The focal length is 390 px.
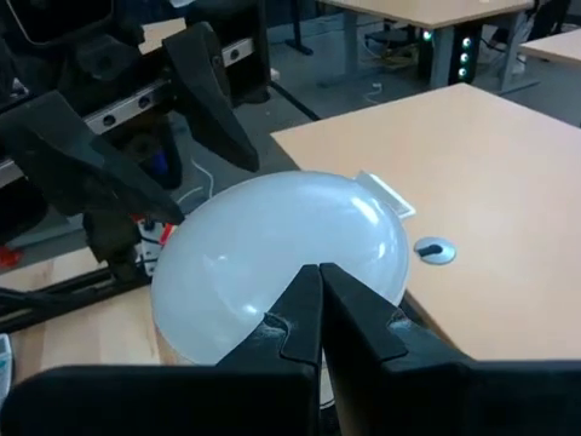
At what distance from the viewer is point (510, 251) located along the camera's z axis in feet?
2.35

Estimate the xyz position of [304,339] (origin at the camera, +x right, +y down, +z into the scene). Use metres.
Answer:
(0.002, 0.020, 0.066)

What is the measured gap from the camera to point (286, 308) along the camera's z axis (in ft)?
0.26

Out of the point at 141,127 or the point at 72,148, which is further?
the point at 141,127

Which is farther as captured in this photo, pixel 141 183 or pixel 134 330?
pixel 134 330

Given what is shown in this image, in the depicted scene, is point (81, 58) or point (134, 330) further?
point (134, 330)

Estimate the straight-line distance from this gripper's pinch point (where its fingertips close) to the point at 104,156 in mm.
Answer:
111

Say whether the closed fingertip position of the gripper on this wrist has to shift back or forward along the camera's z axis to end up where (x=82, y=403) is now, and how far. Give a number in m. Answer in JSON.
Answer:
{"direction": "back", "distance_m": 0.074}

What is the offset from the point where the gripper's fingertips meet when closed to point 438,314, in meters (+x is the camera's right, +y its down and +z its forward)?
(0.227, 0.136, 0.522)

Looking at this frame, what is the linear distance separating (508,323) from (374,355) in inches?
25.39

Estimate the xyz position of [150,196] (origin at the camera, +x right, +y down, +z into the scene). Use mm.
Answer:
(-54, -8, 155)

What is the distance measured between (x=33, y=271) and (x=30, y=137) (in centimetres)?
78.3

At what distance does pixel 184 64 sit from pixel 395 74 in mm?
3644

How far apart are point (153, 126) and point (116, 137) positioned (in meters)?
0.02

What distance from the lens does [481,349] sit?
575 mm

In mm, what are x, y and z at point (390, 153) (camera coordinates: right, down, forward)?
(262, -170, 1035)

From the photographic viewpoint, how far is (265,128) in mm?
2961

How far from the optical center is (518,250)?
2.356 ft

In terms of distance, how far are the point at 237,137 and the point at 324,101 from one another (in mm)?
3149

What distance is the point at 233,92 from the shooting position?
252 millimetres

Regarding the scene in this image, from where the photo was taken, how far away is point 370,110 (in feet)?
4.11

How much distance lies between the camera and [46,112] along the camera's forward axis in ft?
0.54

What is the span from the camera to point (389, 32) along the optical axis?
373.6 cm

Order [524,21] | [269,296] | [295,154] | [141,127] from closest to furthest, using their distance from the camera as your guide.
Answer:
[269,296] → [141,127] → [295,154] → [524,21]

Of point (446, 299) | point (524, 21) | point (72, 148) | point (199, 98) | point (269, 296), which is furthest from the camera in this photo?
point (524, 21)

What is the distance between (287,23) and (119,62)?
14.033 ft

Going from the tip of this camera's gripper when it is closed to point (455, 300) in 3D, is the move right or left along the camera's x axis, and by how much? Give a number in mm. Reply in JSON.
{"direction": "right", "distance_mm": 261}
